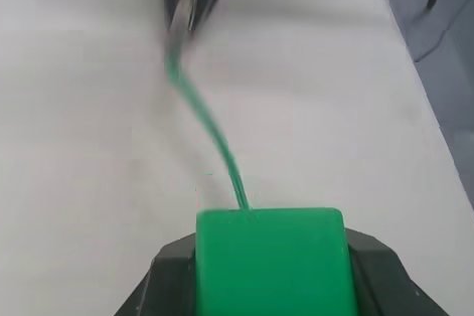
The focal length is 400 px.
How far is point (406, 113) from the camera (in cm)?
12.9
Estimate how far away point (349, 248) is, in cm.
7.7
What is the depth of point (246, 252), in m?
0.074
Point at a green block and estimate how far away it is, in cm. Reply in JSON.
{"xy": [276, 297], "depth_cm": 7.0}
